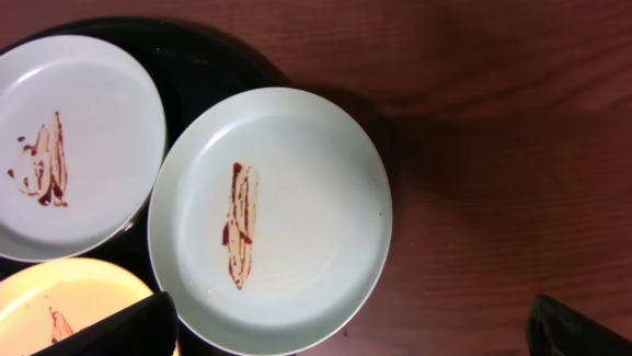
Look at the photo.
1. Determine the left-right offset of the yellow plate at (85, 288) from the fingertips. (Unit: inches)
Left by 8.1 inches
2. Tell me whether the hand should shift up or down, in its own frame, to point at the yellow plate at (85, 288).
Down
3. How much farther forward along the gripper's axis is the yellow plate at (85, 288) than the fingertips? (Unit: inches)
5.8 inches
